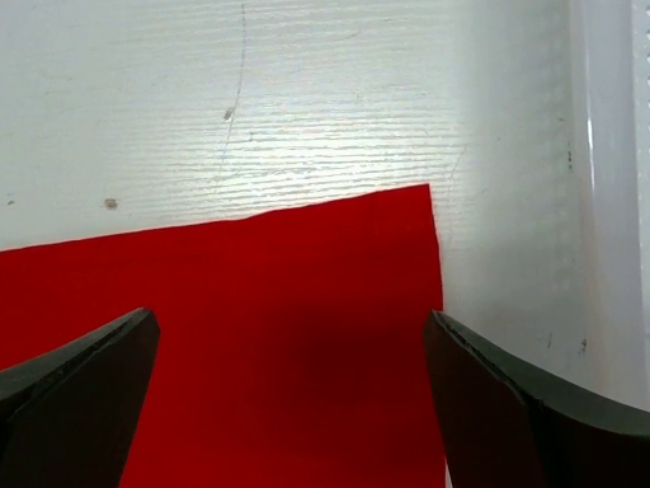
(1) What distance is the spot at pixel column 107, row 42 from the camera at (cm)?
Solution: 24.2
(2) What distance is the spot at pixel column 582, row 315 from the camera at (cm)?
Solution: 22.3
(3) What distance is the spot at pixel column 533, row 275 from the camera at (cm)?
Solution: 22.5
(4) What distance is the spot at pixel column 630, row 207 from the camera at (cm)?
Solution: 21.8
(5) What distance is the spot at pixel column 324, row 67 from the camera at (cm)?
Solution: 23.2
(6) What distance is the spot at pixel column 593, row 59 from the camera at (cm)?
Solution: 21.8
